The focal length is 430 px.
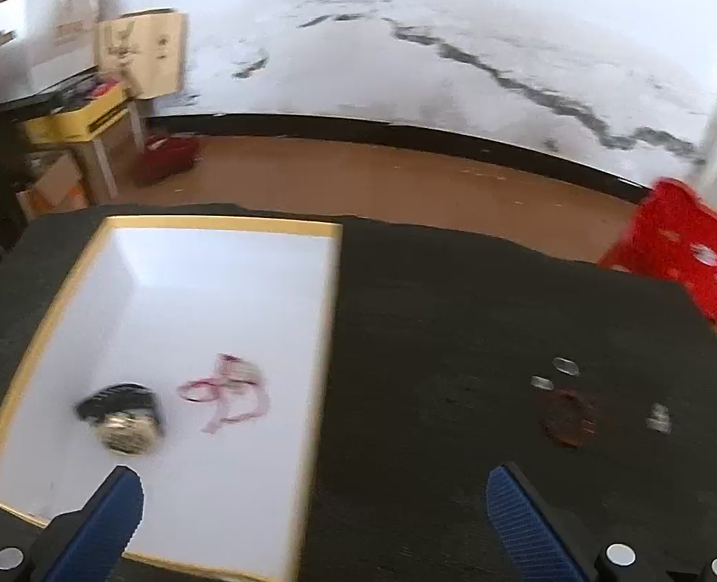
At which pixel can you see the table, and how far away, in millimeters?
[447, 520], 322 millimeters

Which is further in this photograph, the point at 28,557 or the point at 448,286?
the point at 448,286

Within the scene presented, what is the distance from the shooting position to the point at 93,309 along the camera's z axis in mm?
366

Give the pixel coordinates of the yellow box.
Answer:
(329, 340)

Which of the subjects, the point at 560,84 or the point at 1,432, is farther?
the point at 560,84

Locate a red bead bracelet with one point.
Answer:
(569,419)

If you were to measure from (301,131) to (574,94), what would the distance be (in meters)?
1.13

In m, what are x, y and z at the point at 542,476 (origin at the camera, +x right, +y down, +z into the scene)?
(0.184, 0.172, 0.357)

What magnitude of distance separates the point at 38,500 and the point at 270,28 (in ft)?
5.23

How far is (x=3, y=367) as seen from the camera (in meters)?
0.37

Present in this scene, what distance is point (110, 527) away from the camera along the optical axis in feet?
0.25

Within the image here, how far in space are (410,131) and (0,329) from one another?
1.55m

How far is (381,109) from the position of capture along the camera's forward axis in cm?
158.1

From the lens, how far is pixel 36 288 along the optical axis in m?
0.45

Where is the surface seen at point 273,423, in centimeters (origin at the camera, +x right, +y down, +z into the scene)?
(-7.6, 12.0, 36.8)

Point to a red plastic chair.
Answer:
[685,258]

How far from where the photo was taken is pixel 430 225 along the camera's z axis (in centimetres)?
137.3

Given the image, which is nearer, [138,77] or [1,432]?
[1,432]

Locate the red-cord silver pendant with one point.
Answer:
[230, 385]

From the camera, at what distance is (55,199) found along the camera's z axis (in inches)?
39.53

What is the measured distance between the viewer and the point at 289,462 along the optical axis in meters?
0.34

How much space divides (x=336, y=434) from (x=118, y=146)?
1.39 m
